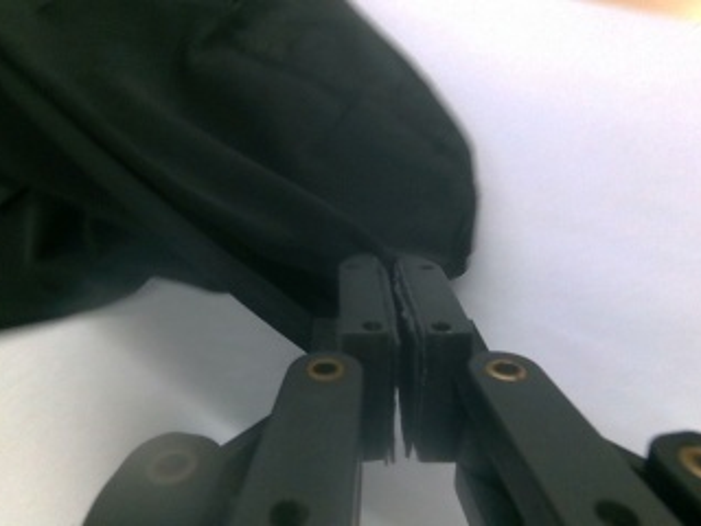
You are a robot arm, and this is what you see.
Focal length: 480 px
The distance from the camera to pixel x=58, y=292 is 6.7 inches.
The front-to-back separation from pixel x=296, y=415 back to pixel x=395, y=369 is 0.8 inches.
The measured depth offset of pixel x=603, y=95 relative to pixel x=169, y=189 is 4.0 inches.
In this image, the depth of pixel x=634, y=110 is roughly 9.3 inches.
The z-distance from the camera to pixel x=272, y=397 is 5.9 inches.
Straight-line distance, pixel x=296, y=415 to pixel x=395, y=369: 1.0 inches.
